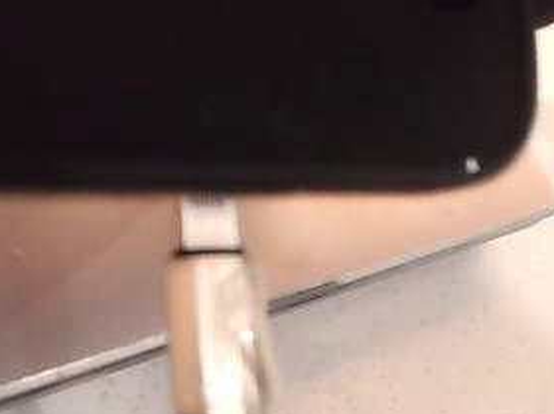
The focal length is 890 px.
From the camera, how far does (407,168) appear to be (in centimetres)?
9.4

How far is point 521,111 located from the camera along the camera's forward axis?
4.03 inches

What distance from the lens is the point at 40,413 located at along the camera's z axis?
0.568ft

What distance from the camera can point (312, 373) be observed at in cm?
21.6

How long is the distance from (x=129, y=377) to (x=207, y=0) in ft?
0.389

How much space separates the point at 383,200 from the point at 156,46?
0.153 metres

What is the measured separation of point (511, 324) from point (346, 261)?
0.086 m

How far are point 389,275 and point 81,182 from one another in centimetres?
16.2

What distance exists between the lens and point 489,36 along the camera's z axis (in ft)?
0.331

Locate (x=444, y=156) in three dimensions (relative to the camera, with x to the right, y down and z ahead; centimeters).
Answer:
(1.8, -0.5, 9.7)

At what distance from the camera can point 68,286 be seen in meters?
0.165

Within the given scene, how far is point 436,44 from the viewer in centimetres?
9.7

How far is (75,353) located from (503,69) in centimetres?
9.4

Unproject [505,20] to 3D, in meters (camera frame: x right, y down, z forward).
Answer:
(0.026, -0.021, 0.103)

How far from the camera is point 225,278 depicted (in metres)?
0.087

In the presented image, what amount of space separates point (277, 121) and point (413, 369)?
0.163 m

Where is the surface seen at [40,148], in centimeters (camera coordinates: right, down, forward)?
(-2.0, -0.5, 7.7)

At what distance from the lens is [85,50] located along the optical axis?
0.079 meters
